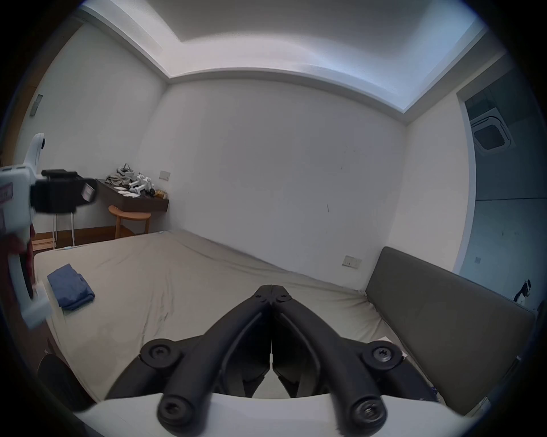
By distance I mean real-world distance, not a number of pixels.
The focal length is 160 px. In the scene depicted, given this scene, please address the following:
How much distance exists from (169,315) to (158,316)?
0.050 metres

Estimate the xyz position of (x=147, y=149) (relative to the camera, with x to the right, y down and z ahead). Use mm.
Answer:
(-1695, -932, 1608)

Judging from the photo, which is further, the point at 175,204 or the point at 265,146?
the point at 175,204

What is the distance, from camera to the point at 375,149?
129.5 cm

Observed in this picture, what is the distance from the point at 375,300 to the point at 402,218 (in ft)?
2.475

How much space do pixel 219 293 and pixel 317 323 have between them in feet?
2.852

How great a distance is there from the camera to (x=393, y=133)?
4.100ft

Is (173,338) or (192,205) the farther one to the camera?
(192,205)

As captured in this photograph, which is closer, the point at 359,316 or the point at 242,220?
the point at 359,316

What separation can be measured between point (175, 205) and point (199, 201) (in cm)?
34.3

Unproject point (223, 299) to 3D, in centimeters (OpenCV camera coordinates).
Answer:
(-26.1, 42.0, 74.6)

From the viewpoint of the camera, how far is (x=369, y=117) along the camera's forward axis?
127.8cm

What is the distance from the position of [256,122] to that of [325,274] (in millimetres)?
1623

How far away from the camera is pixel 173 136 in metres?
1.550

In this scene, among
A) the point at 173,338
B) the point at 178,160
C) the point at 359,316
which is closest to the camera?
the point at 173,338

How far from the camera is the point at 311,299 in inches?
40.16

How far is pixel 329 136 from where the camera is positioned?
1.348 metres

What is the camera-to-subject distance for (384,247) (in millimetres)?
1282

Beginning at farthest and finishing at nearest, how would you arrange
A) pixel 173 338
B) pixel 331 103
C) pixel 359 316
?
pixel 331 103 > pixel 359 316 > pixel 173 338

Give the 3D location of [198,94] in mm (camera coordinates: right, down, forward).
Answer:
(-937, -1560, 1486)

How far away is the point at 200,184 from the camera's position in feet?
5.023

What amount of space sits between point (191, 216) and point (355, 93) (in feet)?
7.015

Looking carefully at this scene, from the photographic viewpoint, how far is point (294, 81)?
129.9 centimetres
